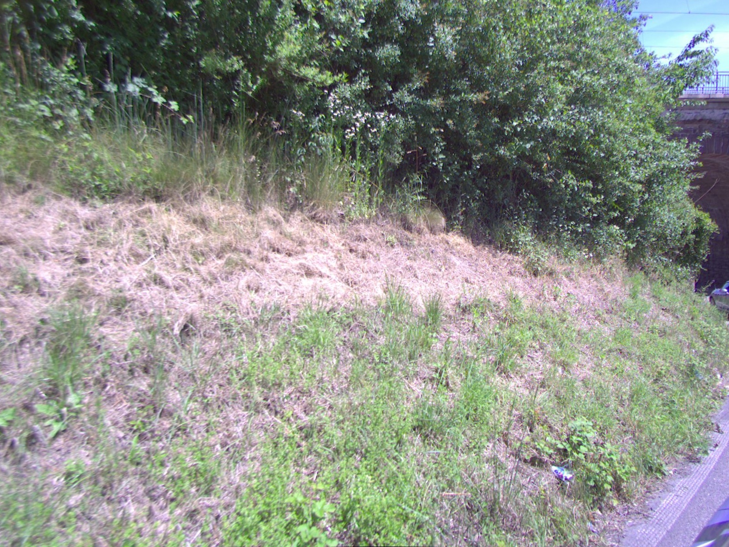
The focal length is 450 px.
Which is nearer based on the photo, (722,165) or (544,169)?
(544,169)

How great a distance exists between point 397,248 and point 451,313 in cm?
105

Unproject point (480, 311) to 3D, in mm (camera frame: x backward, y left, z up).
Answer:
(-4223, -1091, -346)

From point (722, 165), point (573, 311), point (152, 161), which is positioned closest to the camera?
point (152, 161)

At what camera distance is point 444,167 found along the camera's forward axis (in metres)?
6.09

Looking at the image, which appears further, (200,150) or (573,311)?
(573,311)

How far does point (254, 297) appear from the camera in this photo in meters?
2.96

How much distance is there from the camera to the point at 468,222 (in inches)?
243

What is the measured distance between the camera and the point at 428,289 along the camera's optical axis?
13.9 ft

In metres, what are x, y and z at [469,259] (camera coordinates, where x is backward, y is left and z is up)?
(-5.29, -1.25, 0.16)

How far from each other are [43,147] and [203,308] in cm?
162

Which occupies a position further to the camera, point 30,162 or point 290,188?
point 290,188

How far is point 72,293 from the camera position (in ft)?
8.18

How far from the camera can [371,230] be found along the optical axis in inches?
188

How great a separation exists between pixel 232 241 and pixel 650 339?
5.26 metres

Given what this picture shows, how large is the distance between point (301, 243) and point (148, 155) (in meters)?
1.33

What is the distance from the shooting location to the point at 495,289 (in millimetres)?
4904

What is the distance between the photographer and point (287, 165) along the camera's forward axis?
180 inches

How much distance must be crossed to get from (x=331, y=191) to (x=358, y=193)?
0.65 metres

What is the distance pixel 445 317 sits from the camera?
384cm

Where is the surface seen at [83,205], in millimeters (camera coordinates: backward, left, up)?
(-3151, 1901, 444)

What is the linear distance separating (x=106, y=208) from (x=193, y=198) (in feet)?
2.28

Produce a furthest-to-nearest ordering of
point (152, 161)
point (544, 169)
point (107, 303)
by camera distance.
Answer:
point (544, 169) → point (152, 161) → point (107, 303)
